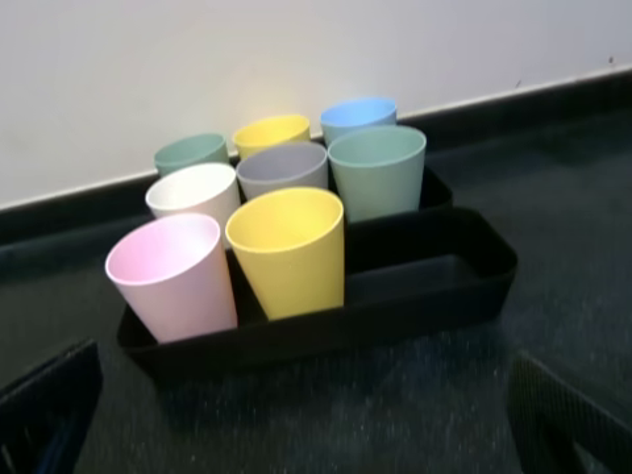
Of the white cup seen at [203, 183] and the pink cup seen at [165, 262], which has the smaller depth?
The pink cup.
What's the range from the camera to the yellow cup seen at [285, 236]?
31.0 cm.
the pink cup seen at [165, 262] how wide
6.6 cm.
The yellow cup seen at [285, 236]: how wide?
6.5 cm.
